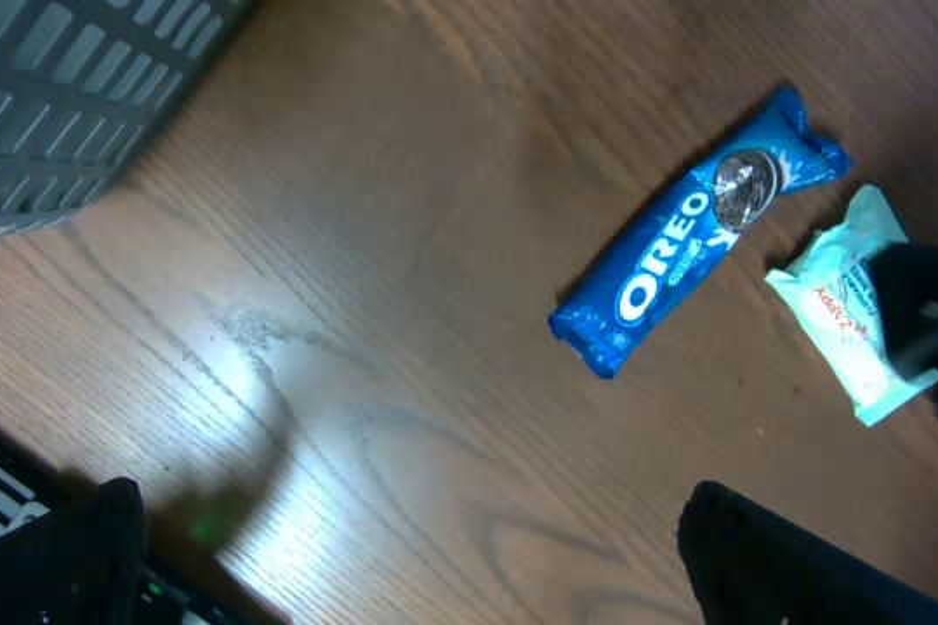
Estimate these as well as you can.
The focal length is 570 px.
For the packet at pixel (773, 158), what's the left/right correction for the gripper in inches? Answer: right: 8 in
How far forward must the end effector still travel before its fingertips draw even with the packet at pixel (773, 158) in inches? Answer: 10 in
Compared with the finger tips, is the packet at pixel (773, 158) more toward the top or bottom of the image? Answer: top
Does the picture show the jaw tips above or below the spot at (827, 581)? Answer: above
